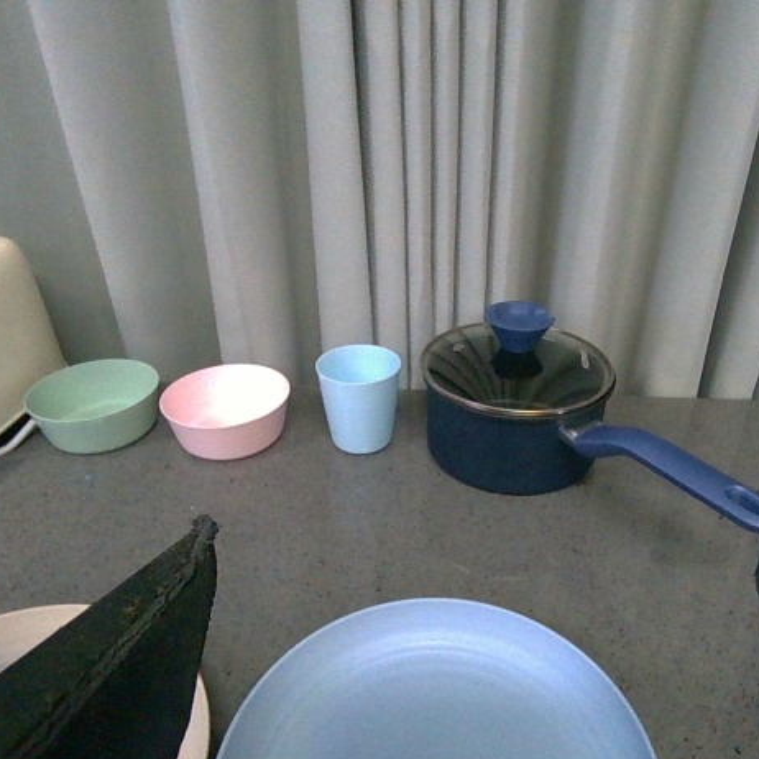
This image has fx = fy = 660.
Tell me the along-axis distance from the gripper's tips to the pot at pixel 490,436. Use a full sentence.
In the gripper's forward direction, the gap from the tips to the pot at pixel 490,436 measures 14.6 inches.
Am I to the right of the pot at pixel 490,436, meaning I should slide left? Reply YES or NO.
NO
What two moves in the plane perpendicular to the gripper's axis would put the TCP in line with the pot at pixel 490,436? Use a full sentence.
In the tool frame, pointing the fingers straight at the pot at pixel 490,436 calls for a shift of 1.6 inches to the right and 8.7 inches down.
